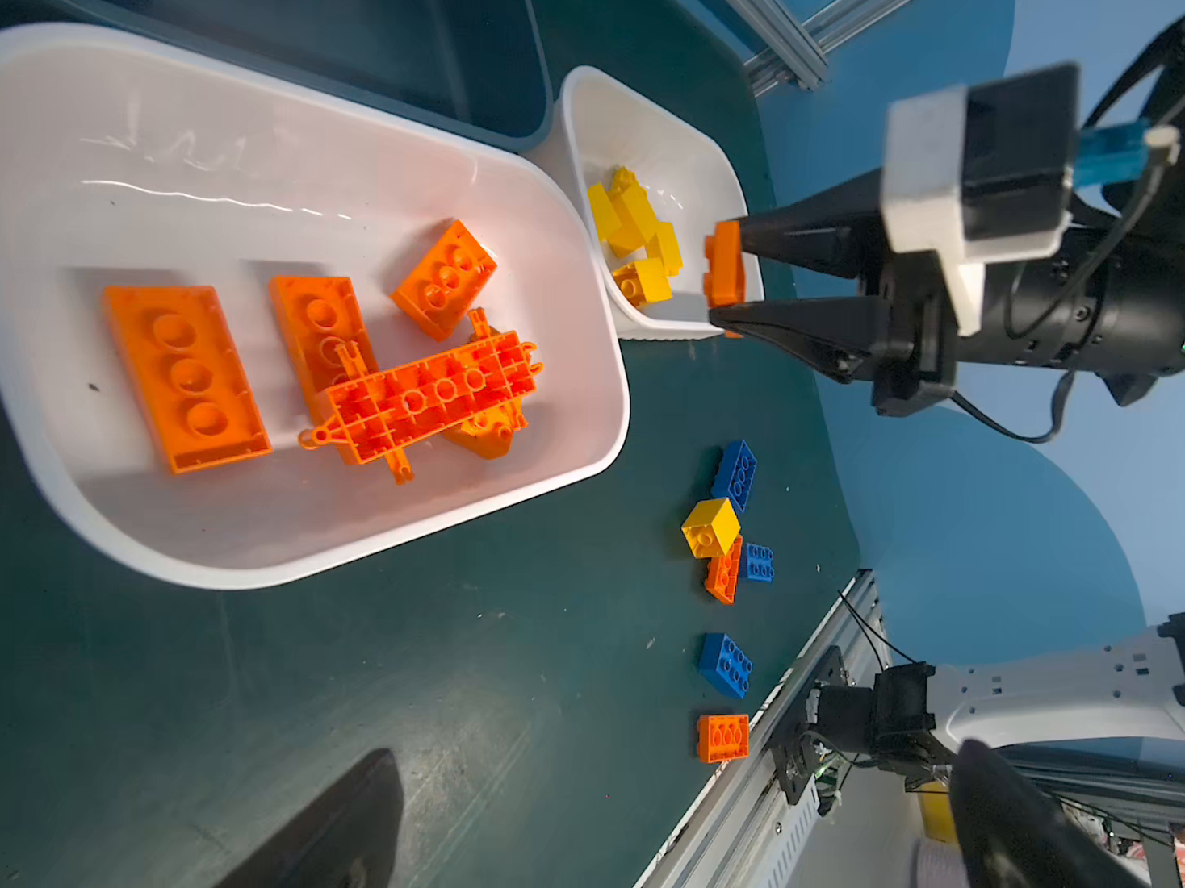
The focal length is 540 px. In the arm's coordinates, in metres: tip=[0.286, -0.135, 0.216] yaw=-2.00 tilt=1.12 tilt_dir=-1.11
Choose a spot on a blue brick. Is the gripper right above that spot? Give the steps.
Blue brick: pixel (722, 662)
Spot straight below the gripper: (246, 702)
Error right in the image ≈ 0.325 m
Error up in the image ≈ 0.003 m
Image right, in the arm's axes = (cos(yaw), sin(yaw)) = (cos(-2.00), sin(-2.00)) = (-0.416, -0.909)
Image up, in the arm's axes = (-sin(yaw), cos(yaw)) = (0.909, -0.416)
Move = error right · image right + error up · image up = 0.325 · (-0.416, -0.909) + 0.003 · (0.909, -0.416) = (-0.132, -0.297) m
Goal = tip + move = (0.286, -0.135) + (-0.132, -0.297) = (0.154, -0.432) m
Length of the move = √((-0.132)² + (-0.297)²) = 0.325 m
Lined up (within 0.02 m)? 0.325 ≥ 0.02, so no
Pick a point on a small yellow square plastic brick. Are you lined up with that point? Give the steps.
Small yellow square plastic brick: pixel (711, 528)
Spot straight below the gripper: (246, 702)
Error right in the image ≈ 0.298 m
Error up in the image ≈ 0.102 m
Image right, in the arm's axes = (cos(yaw), sin(yaw)) = (cos(-2.00), sin(-2.00)) = (-0.416, -0.909)
Image up, in the arm's axes = (-sin(yaw), cos(yaw)) = (0.909, -0.416)
Move = error right · image right + error up · image up = 0.298 · (-0.416, -0.909) + 0.102 · (0.909, -0.416) = (-0.031, -0.313) m
Goal = tip + move = (0.286, -0.135) + (-0.031, -0.313) = (0.255, -0.448) m
Length of the move = √((-0.031)² + (-0.313)²) = 0.315 m
Lined up (within 0.02 m)? 0.315 ≥ 0.02, so no
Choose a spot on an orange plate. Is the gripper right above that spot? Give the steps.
Orange plate: pixel (167, 323)
Spot straight below the gripper: (246, 702)
Error right in the image ≈ -0.053 m
Error up in the image ≈ 0.126 m
Image right, in the arm's axes = (cos(yaw), sin(yaw)) = (cos(-2.00), sin(-2.00)) = (-0.416, -0.909)
Image up, in the arm's axes = (-sin(yaw), cos(yaw)) = (0.909, -0.416)
Move = error right · image right + error up · image up = -0.053 · (-0.416, -0.909) + 0.126 · (0.909, -0.416) = (0.137, -0.004) m
Goal = tip + move = (0.286, -0.135) + (0.137, -0.004) = (0.423, -0.139) m
Length of the move = √(0.137² + (-0.004)²) = 0.137 m
Lined up (within 0.02 m)? 0.137 ≥ 0.02, so no
